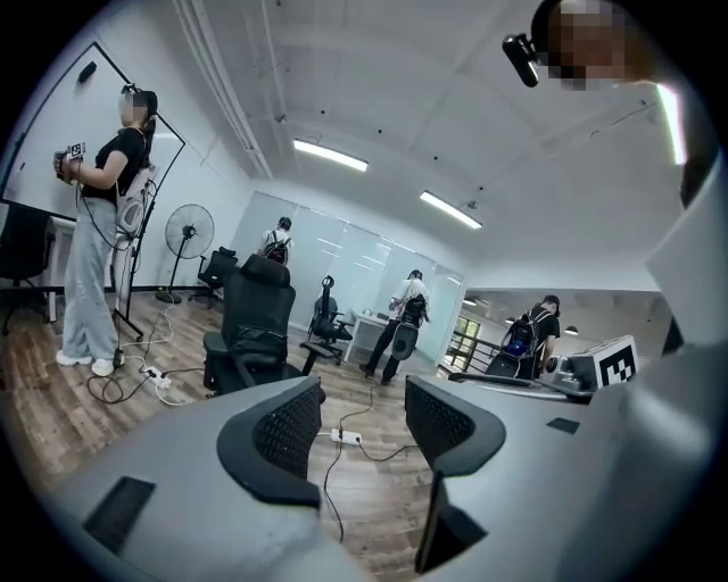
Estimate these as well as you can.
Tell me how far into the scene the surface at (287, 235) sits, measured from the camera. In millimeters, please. About 2186 mm.
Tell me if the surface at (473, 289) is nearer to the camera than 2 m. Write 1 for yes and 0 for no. 0
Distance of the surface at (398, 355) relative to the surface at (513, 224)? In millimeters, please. It comes to 3838 mm.
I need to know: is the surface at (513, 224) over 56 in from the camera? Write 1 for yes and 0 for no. 1
